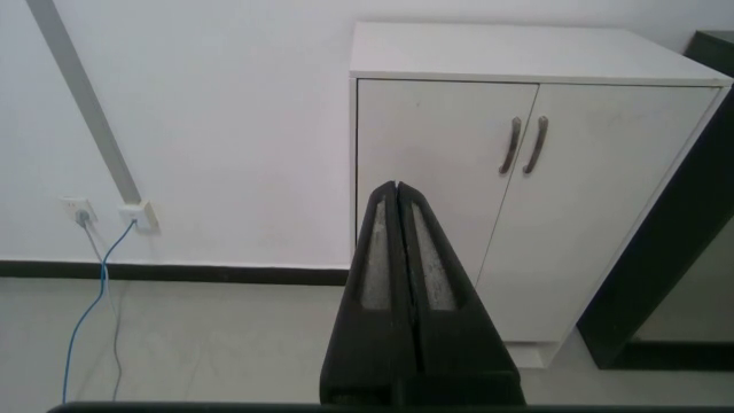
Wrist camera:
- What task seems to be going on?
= The gripper may be about to open the cabinet, but no task is clearly under way.
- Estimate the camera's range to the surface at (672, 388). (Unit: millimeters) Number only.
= 965
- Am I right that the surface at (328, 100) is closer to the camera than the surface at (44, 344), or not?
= Yes
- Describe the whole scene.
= A white cabinet with two doors and curved metal handles stands against a white wall, with a dark-framed piece of furniture to its right. On the left, a blue cable and a pale cable run from wall sockets down to the light floor. A black gripper with two fingers close together reaches in from the bottom.
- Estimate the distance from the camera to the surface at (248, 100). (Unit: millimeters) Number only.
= 791
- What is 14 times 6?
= 14 times 6 is 84.
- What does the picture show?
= A closed black gripper in front of a white two-door cabinet in a plain room with wall sockets and cables on the left.
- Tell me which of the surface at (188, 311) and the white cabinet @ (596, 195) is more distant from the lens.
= surface at (188, 311)
